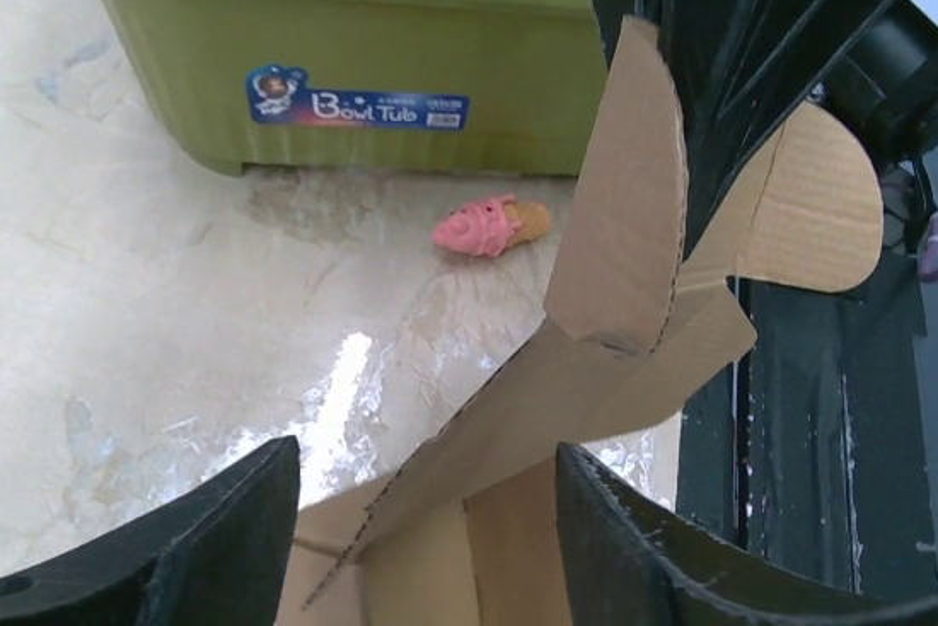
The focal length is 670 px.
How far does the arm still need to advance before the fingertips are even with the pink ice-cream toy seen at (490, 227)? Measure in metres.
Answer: about 0.239 metres
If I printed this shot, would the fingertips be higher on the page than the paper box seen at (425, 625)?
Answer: yep
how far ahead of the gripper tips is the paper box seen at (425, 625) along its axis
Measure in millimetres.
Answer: about 30 millimetres
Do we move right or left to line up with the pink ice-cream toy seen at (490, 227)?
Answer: right
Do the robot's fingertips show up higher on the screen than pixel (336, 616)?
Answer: yep
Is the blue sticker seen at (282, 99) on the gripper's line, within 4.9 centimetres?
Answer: nope
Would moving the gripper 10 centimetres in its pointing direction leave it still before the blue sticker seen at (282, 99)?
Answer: yep
